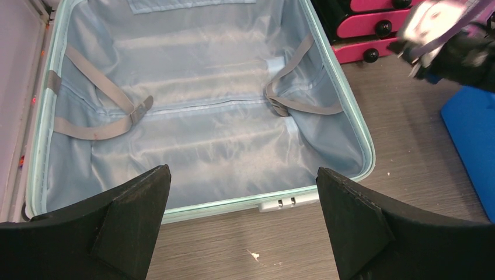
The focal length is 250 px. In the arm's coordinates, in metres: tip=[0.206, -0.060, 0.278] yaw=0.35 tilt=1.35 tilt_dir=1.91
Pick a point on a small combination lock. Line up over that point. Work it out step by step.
Small combination lock: pixel (281, 204)
Spot straight below the gripper: (232, 231)
Offset right in the picture ≈ 0.060 m
Offset up in the picture ≈ 0.024 m
Picture right, in the arm's axes = (cos(yaw), sin(yaw)) = (cos(0.35), sin(0.35)) = (0.939, 0.343)
Picture up, in the arm's axes = (-sin(yaw), cos(yaw)) = (-0.343, 0.939)
Move = offset right · picture right + offset up · picture up = 0.060 · (0.939, 0.343) + 0.024 · (-0.343, 0.939) = (0.048, 0.043) m
Goal = tip + move = (0.206, -0.060) + (0.048, 0.043) = (0.254, -0.017) m
Length of the move = √(0.048² + 0.043²) = 0.064 m
Lined up to begin with (within 0.02 m)? 0.064 ≥ 0.02, so no
